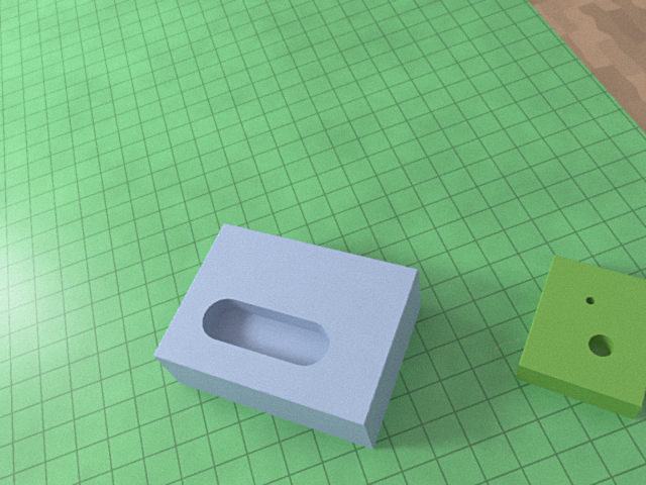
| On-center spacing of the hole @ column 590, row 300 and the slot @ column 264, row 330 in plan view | 162 mm |
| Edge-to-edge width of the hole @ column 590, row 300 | 4 mm |
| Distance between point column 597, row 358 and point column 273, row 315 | 159 mm |
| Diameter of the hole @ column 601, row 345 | 12 mm |
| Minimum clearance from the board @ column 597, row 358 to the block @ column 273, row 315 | 57 mm |
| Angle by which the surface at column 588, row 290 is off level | 0 degrees |
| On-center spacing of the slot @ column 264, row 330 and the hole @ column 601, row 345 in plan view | 161 mm |
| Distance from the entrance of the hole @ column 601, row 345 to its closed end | 8 mm |
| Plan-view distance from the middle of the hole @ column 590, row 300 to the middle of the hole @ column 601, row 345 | 24 mm |
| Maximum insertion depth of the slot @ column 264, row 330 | 13 mm |
